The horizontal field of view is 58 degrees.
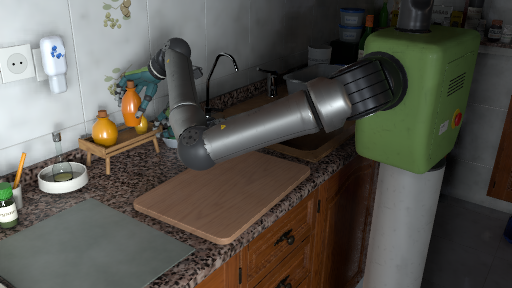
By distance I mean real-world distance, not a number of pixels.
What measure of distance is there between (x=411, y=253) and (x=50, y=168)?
38.17 inches

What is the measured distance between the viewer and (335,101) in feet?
2.84

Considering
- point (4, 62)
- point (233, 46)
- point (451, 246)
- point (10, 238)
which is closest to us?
point (10, 238)

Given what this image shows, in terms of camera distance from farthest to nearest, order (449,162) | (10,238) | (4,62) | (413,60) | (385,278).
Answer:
(449,162) → (385,278) → (4,62) → (10,238) → (413,60)

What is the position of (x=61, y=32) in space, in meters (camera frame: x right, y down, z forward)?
(-0.509, -0.292, 1.204)

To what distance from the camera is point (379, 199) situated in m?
1.15

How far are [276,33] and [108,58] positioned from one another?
90.6 cm

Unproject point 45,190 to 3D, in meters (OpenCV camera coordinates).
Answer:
(-0.534, 0.118, 1.168)

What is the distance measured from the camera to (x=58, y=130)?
1271 mm

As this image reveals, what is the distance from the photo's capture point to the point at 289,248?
129.0cm

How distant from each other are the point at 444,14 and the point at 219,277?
7.848 ft

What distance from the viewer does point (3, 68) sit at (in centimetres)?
109.6

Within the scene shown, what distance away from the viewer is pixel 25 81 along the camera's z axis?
1.16 metres

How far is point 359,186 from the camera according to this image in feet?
5.46

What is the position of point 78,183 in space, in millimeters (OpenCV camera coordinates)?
(-457, 102, 1186)

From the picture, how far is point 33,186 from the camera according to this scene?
1.22 m

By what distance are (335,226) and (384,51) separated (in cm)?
77.6

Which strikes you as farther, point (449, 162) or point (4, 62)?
point (449, 162)

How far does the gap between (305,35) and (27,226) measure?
1.60 meters

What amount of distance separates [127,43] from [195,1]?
323 mm

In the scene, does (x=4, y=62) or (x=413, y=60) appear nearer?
(x=413, y=60)

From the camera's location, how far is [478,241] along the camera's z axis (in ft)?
8.43

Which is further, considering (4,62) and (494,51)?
(494,51)
